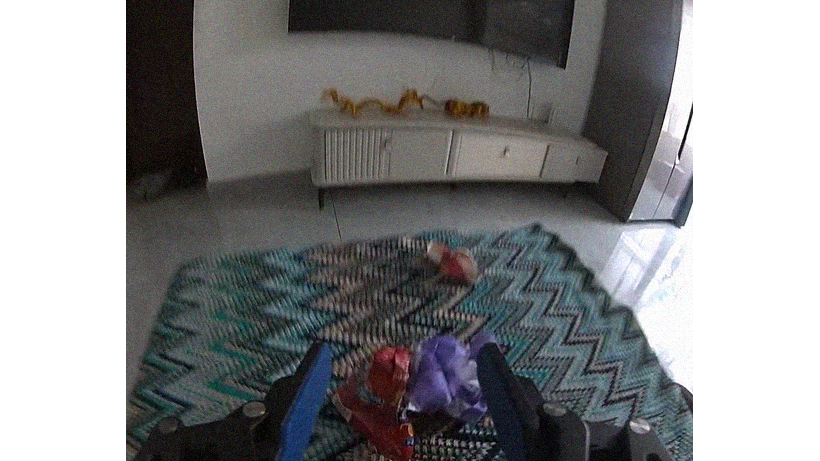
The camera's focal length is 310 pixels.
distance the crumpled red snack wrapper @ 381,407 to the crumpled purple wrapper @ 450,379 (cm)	5
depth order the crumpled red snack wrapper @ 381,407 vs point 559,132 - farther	point 559,132
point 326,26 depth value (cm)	112
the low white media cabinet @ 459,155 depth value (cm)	146
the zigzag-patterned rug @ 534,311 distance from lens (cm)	33
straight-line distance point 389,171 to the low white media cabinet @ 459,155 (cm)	36
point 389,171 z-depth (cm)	139
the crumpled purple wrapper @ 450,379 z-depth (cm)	20
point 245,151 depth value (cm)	135
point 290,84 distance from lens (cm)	125
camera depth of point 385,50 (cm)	130
